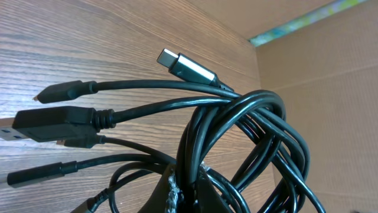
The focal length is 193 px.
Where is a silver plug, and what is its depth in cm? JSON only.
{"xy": [186, 65], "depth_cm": 9.9}
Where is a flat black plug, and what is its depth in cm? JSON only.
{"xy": [50, 121], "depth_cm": 9.6}
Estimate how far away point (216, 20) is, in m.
0.668
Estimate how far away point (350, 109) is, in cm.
60.1
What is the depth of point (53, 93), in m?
0.103
